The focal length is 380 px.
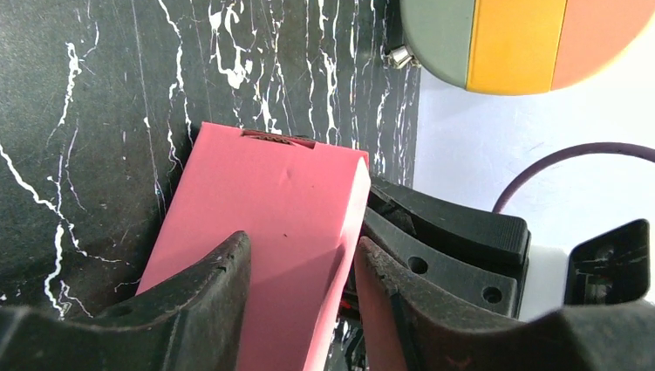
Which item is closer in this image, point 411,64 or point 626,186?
point 411,64

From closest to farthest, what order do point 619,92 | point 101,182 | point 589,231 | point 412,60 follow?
point 101,182 < point 412,60 < point 619,92 < point 589,231

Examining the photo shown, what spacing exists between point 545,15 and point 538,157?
13.52 inches

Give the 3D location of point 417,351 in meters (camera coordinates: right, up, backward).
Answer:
(0.015, -0.028, -0.065)

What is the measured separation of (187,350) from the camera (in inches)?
2.65

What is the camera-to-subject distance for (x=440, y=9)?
40.7cm

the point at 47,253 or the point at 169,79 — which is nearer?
the point at 47,253

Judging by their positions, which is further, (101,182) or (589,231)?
(589,231)

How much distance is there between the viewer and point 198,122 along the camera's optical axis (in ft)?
0.596

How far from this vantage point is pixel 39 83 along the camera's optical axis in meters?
0.114

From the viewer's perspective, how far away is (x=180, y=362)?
0.064 m

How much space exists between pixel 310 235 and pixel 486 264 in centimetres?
9.2

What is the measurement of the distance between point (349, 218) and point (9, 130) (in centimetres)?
11.7

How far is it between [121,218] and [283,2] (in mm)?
168

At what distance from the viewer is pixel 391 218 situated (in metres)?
0.190

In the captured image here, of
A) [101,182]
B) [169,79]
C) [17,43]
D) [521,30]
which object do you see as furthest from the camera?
[521,30]

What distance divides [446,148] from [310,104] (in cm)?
47.9

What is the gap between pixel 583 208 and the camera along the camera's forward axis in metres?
0.657

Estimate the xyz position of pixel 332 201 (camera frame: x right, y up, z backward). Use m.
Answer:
(0.002, -0.006, -0.150)

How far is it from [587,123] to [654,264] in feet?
1.855

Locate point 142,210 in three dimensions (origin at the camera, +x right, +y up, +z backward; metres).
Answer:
(-0.079, -0.011, -0.156)

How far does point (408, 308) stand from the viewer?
7.6 cm

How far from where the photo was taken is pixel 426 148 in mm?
722
